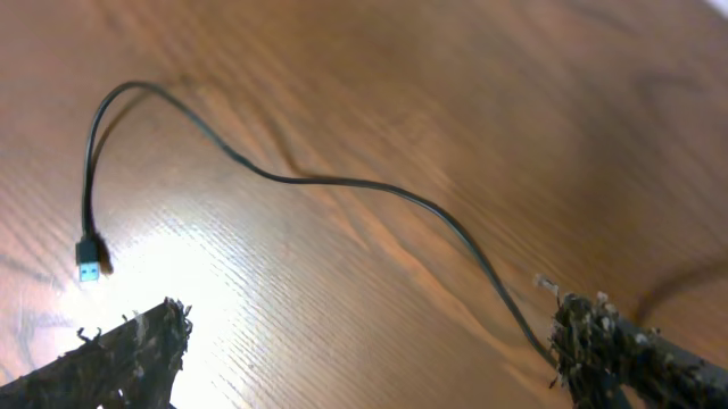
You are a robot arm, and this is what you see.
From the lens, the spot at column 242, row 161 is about 0.30 m away.
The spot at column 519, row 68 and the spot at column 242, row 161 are 0.24 m apart.
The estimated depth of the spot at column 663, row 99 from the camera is 0.31 m.
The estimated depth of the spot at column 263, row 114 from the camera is 0.30 m.
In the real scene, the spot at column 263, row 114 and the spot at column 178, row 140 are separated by 0.07 m, point to point.
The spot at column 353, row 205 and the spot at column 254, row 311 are 0.12 m apart.
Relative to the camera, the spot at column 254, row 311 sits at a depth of 0.29 m.
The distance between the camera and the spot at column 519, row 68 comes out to 0.31 m.
